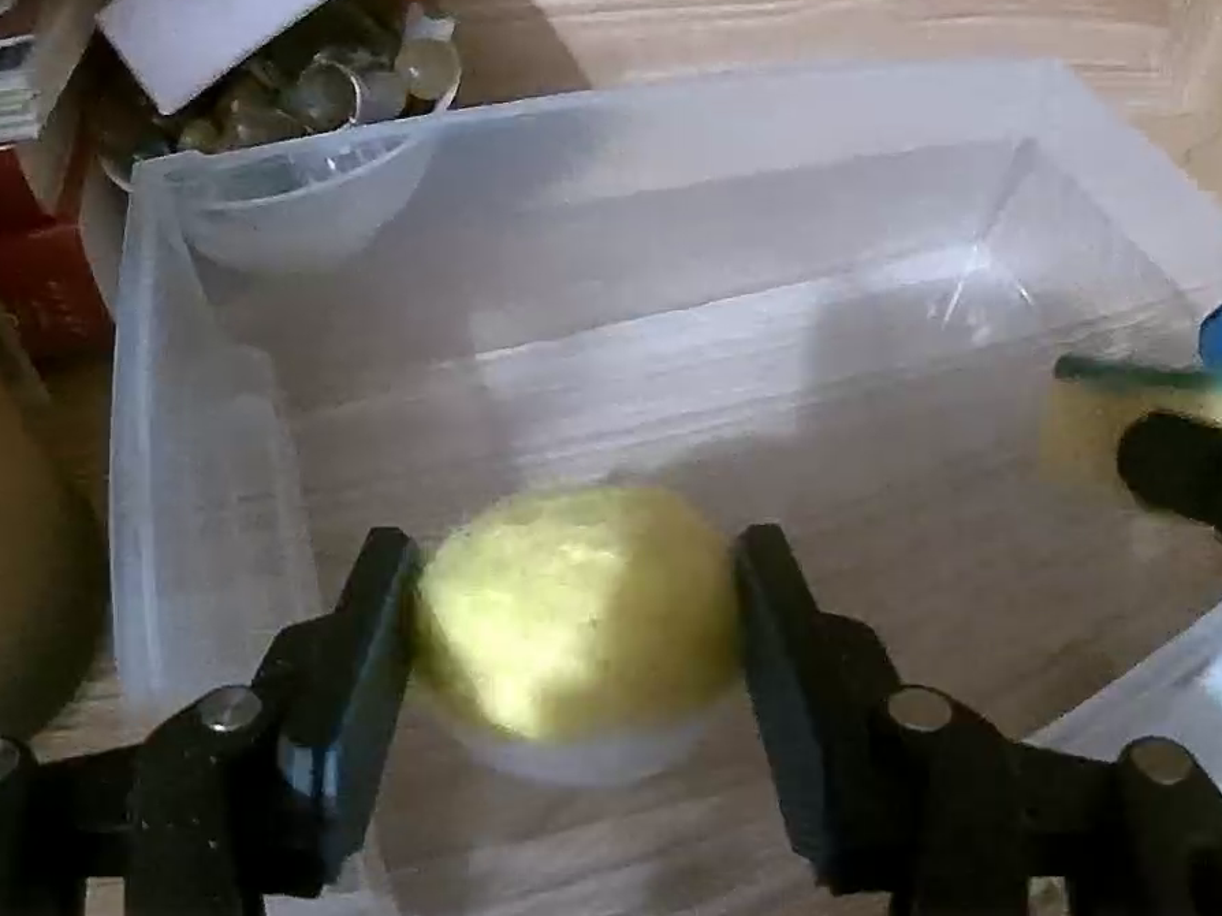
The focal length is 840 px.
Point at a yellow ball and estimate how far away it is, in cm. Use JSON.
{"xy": [567, 611], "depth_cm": 9.0}
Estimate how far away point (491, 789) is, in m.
0.150
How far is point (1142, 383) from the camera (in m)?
0.131
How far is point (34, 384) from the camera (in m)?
0.199
